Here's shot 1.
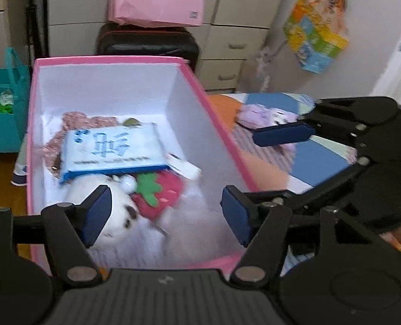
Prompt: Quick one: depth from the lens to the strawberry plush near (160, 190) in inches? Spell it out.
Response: Thirteen inches

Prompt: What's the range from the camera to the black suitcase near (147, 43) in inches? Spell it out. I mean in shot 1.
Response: Thirty-five inches

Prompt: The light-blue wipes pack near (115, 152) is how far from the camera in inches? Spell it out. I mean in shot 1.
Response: Twelve inches

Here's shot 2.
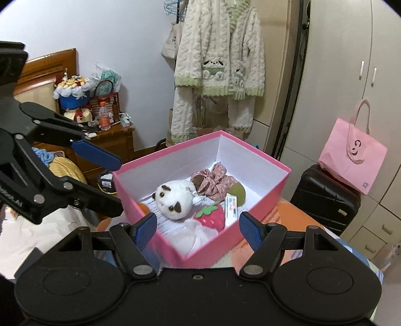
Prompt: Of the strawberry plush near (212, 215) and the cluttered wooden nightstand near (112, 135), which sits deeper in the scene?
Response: The cluttered wooden nightstand

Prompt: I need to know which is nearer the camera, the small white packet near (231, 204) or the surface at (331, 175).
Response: The small white packet near (231, 204)

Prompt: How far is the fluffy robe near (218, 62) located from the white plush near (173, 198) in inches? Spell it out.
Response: Thirty-one inches

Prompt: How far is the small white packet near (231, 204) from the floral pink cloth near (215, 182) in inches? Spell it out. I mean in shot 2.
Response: Three inches

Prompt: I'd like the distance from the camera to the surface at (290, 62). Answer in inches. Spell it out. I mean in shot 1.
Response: Forty-nine inches

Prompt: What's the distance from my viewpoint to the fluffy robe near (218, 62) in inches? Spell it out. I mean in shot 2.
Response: Thirty-two inches

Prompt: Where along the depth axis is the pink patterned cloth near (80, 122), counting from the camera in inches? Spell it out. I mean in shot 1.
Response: Thirteen inches

